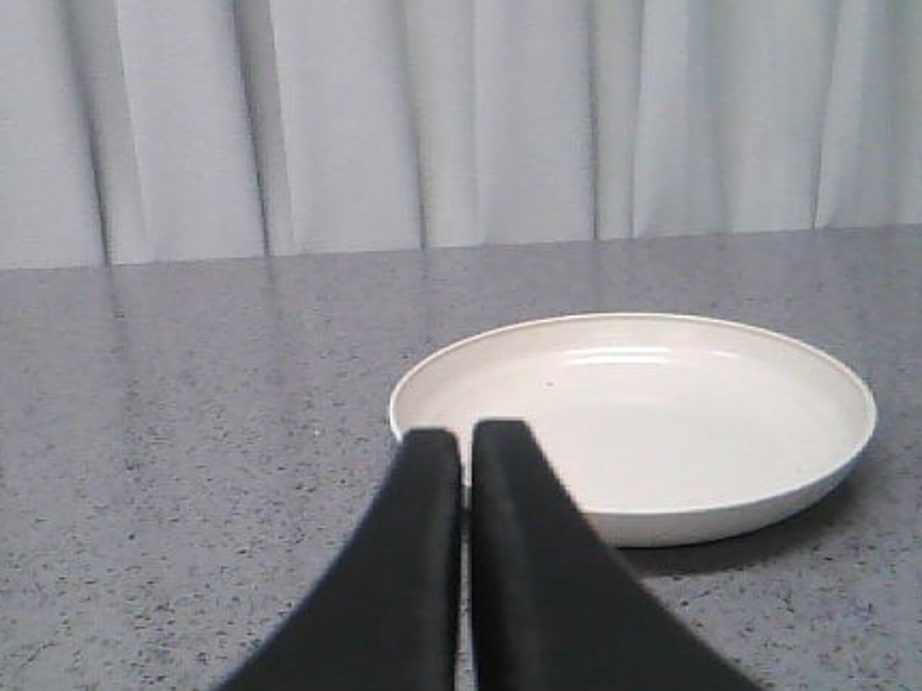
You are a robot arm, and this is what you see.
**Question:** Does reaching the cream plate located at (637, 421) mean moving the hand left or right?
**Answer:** Right.

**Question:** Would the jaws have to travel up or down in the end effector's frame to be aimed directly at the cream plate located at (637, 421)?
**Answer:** Down.

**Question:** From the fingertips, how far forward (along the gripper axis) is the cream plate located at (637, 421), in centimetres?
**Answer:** 29.4 centimeters.

